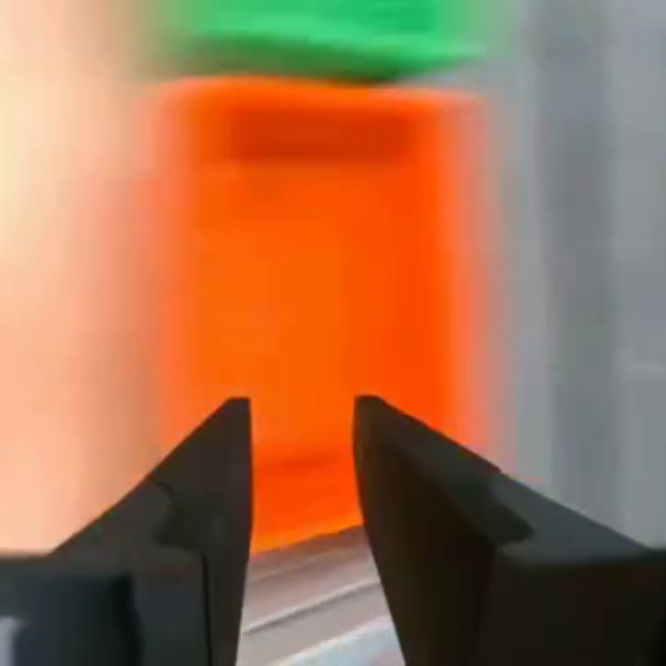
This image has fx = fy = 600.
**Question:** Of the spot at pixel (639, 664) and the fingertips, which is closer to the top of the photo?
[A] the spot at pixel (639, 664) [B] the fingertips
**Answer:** B

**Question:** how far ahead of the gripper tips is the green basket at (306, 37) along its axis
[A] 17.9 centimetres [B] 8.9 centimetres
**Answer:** A

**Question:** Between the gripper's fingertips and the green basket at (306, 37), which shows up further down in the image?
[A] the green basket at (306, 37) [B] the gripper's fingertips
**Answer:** B

